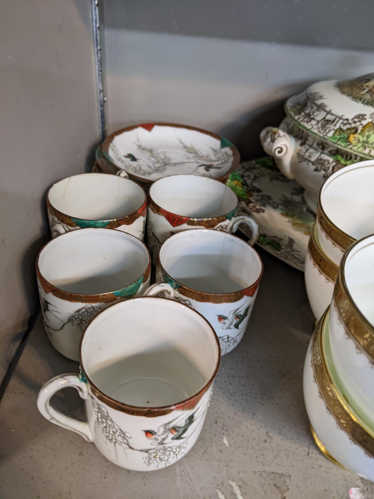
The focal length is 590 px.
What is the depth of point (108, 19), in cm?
46.4
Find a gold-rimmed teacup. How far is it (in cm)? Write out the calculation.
Location: (212, 279)
Opposite edges: (174, 235), (248, 322)
Span in pixels = sqrt((248 - 174)^2 + (322 - 235)^2) = 114 px
Real span ≈ 7.8 cm
Depth = focal length * real span / span in pixels = 590 * 7.8 / 114 = 40.4 cm
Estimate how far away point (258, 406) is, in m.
0.362
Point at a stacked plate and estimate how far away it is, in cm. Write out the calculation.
Location: (166, 153)
Opposite edges: (96, 152), (239, 154)
Span in pixels = sqrt((239 - 96)^2 + (154 - 152)^2) = 143 px
Real span ≈ 12.0 cm
Depth = focal length * real span / span in pixels = 590 * 12.0 / 143 = 49.5 cm
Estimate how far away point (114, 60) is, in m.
0.487
